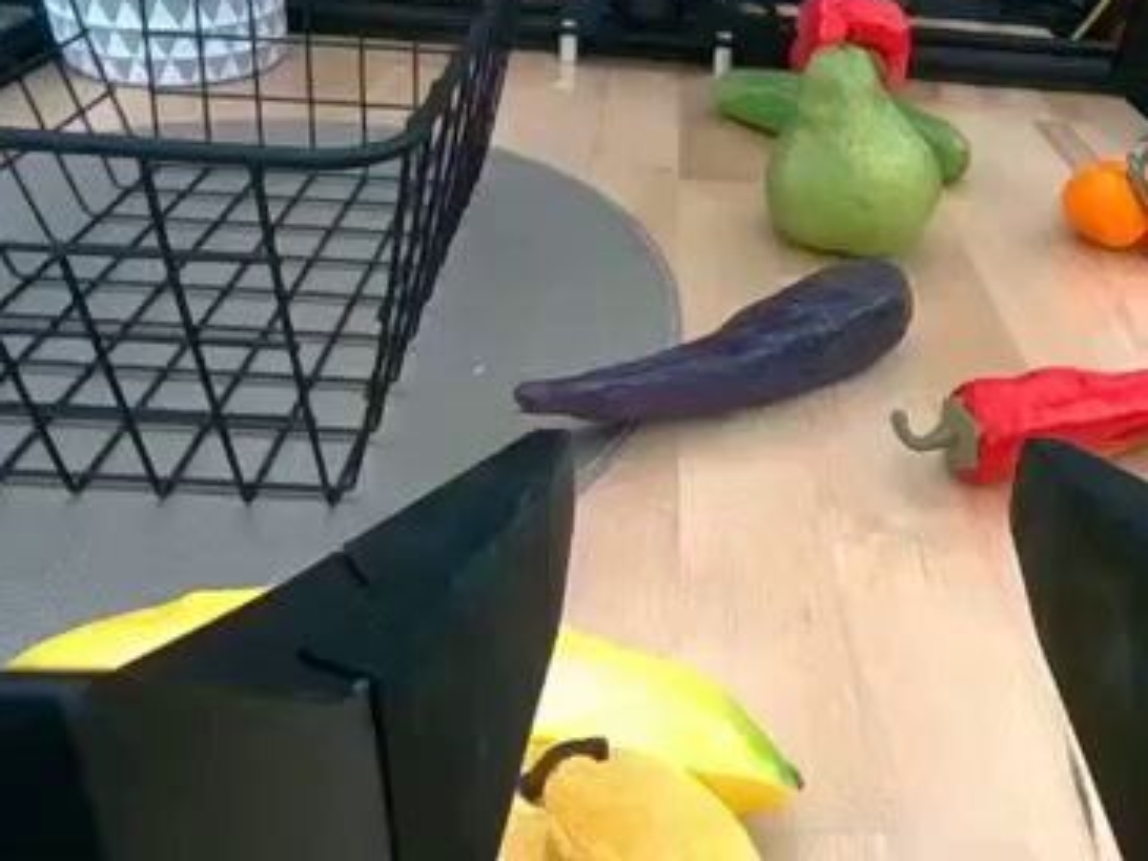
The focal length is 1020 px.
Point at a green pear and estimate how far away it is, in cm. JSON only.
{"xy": [856, 178], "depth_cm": 47.1}
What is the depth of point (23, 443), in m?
0.331
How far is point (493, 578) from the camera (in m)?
0.079
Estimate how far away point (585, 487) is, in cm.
34.4
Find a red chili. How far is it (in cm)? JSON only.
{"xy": [1092, 408], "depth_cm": 36.2}
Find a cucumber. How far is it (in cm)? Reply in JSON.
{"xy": [755, 89], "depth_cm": 62.0}
